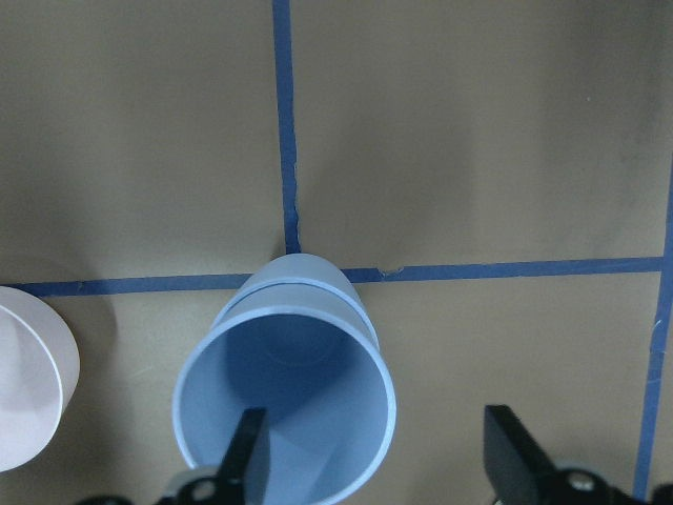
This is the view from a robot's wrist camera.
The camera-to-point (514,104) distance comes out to 29.2 centimeters.
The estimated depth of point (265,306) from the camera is 17.0 centimeters.
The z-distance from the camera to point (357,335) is 16.8 centimeters.
